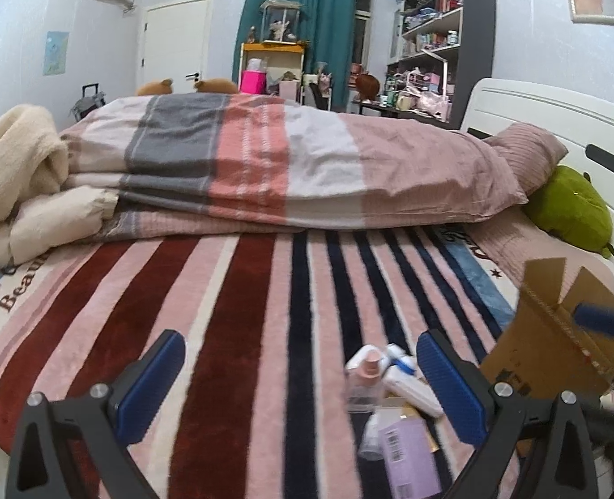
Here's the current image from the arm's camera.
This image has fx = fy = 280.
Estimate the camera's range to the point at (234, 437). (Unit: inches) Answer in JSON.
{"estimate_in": 8.4}
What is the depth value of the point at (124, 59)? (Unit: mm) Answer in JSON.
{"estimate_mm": 1956}
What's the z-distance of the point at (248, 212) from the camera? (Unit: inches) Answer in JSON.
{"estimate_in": 21.0}
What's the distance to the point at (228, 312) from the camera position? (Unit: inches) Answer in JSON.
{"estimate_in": 14.3}
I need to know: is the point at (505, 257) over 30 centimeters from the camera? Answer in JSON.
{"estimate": true}
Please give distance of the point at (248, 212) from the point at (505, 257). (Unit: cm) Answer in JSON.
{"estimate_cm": 59.9}
